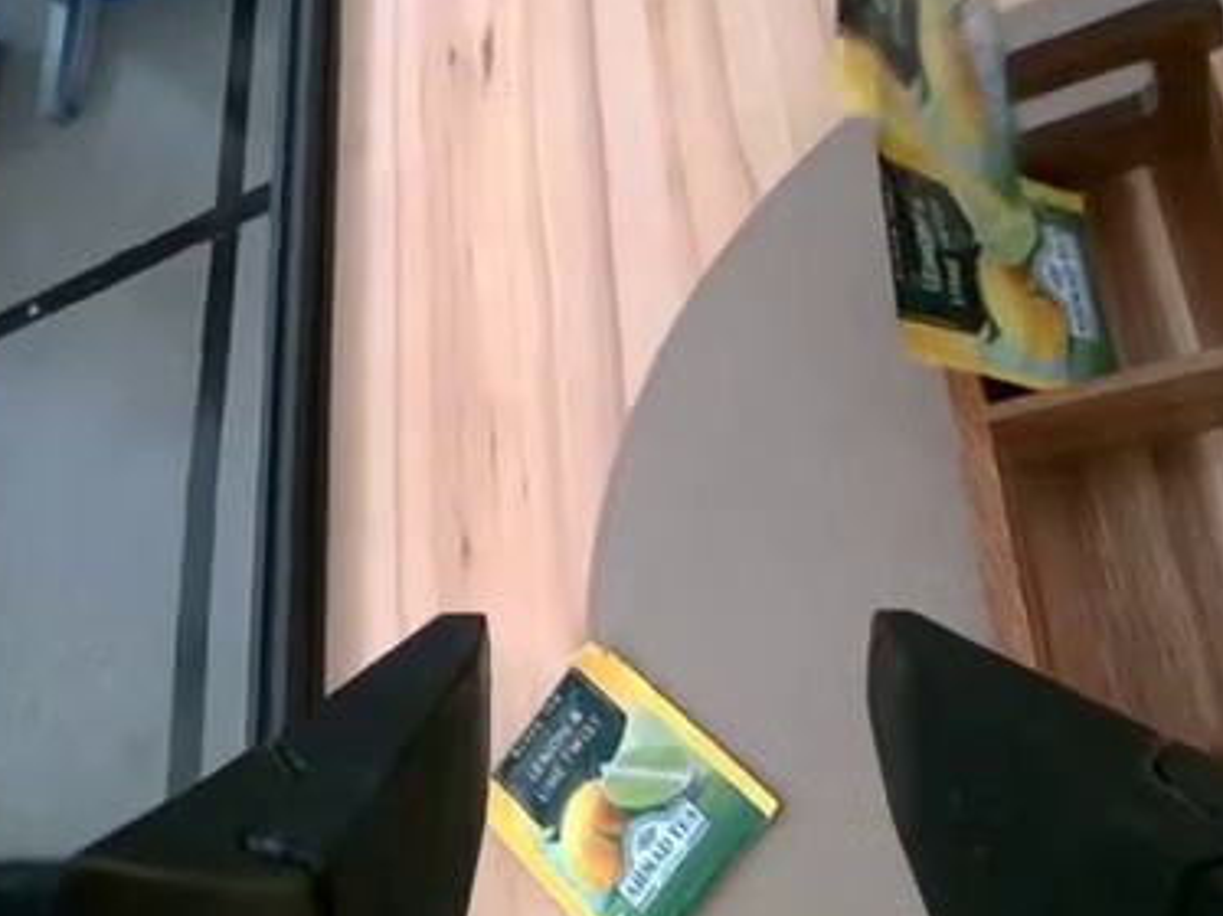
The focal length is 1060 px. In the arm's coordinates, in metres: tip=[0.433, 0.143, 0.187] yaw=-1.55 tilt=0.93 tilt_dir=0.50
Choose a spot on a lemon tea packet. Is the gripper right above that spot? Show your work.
Lemon tea packet: at (629, 809)
Where the gripper would land: (1049, 845)
Offset right in the image ≈ -0.109 m
Offset up in the image ≈ 0.015 m
Image right, in the arm's axes = (cos(yaw), sin(yaw)) = (cos(-1.55), sin(-1.55)) = (0.021, -1.000)
Image up, in the arm's axes = (-sin(yaw), cos(yaw)) = (1.000, 0.021)
Move = offset right × image right + offset up × image up = -0.109 × (0.021, -1.000) + 0.015 × (1.000, 0.021) = (0.013, 0.109) m
New position = tip + move = (0.433, 0.143) + (0.013, 0.109) = (0.446, 0.252) m
Distance to move = √(0.013² + 0.109²) = 0.110 m
Lined up (within 0.02 m)? 0.110 ≥ 0.02, so no
